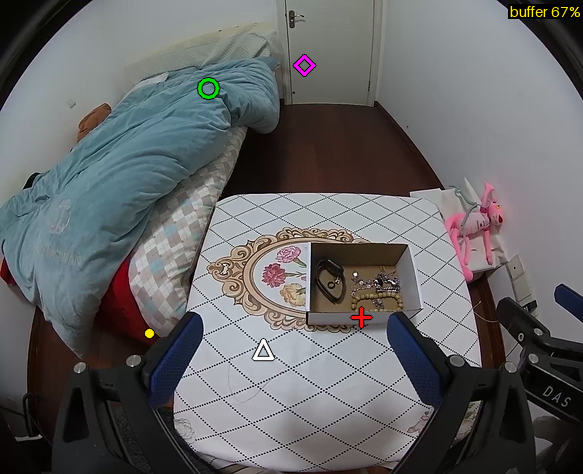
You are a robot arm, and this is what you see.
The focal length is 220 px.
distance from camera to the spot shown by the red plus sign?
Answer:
30.9 cm
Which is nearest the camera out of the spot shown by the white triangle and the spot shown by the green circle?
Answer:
the spot shown by the white triangle
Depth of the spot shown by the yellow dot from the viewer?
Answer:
42.1 cm
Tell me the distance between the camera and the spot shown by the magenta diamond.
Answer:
156.2 cm
